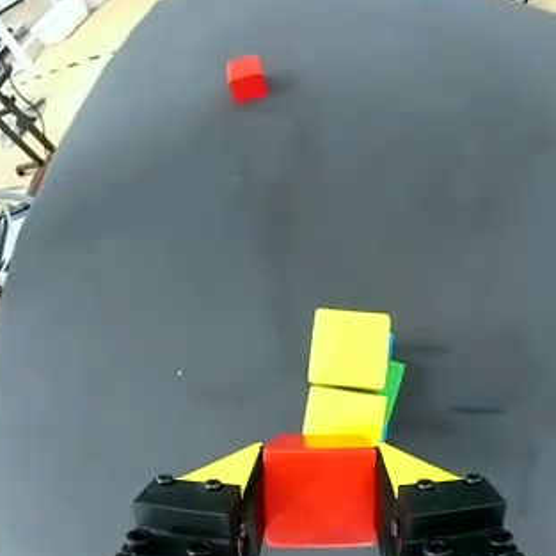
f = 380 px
If the image is given a quarter turn clockwise, would the small yellow cube at x=334, y=413 end up above or below the red cube at x=244, y=71? Answer: below
Would a depth camera at this viewpoint give the red cube at x=244, y=71 a greater depth reading than the end yellow cube at x=350, y=338? Answer: yes
If the end yellow cube at x=350, y=338 tows the red cube at x=244, y=71 behind it, which way is the pair heading in the image, right or left? Answer: right
Scanning this photo from bottom to top, which do you reach first, the end yellow cube at x=350, y=338 or the red cube at x=244, y=71? Answer: the end yellow cube
Assuming the red cube at x=244, y=71 and the end yellow cube at x=350, y=338 were identical in real size, which would cover fewer pixels, the red cube at x=244, y=71 or the end yellow cube at x=350, y=338? Answer: the red cube
